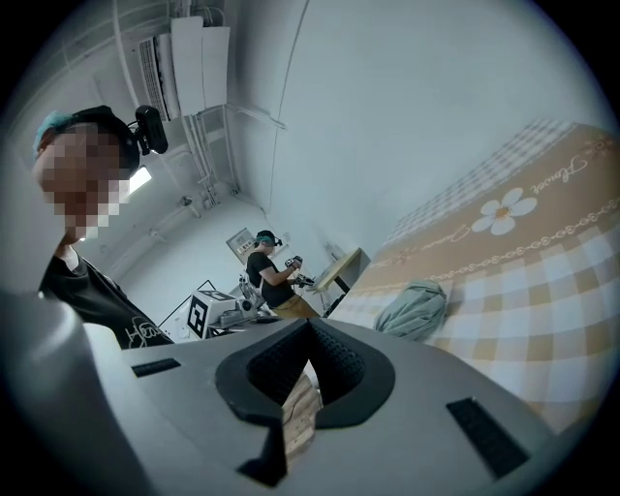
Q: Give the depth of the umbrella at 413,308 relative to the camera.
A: About 20 cm
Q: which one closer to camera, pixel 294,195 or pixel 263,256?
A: Pixel 263,256
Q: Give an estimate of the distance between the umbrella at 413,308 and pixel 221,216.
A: About 312 cm
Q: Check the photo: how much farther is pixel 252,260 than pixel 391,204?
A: About 36 cm
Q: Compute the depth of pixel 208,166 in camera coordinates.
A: About 189 cm
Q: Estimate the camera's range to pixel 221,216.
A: About 258 cm
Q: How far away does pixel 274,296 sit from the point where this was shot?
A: About 133 cm
